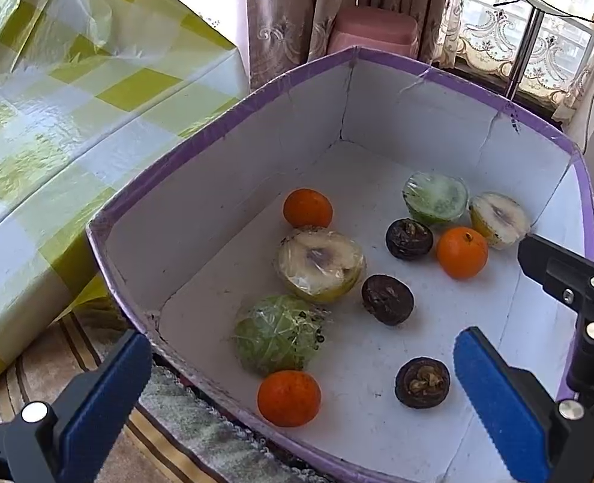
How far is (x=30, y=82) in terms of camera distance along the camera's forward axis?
273 millimetres

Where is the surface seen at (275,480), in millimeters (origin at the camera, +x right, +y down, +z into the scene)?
(-9, 89, 117)

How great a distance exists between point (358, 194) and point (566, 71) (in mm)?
1740

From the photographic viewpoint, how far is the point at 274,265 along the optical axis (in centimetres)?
27.8

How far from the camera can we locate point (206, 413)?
14.7 cm

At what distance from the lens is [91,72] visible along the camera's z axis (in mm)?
276

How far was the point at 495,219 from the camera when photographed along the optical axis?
0.317 m

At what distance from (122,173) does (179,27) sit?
17.4 centimetres

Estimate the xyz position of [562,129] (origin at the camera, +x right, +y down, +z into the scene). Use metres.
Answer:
(1.315, -0.545, 1.425)

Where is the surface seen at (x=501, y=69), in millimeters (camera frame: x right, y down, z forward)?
(1012, -844, 1481)

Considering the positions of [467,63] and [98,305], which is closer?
[98,305]

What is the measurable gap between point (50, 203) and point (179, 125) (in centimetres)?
9.5

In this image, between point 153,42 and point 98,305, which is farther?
point 153,42

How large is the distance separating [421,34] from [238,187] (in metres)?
1.455

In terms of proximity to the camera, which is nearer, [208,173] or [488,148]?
[208,173]

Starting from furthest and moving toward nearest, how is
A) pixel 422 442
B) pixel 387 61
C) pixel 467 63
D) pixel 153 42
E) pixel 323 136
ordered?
pixel 467 63 > pixel 323 136 > pixel 387 61 > pixel 153 42 > pixel 422 442

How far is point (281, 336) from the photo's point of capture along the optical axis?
0.229 m

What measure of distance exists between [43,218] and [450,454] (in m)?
0.286

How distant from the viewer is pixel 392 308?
25.1 centimetres

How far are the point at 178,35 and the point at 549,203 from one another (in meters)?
0.388

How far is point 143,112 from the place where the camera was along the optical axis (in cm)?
23.1

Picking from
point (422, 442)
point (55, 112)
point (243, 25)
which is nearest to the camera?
point (422, 442)

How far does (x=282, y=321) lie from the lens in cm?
23.3
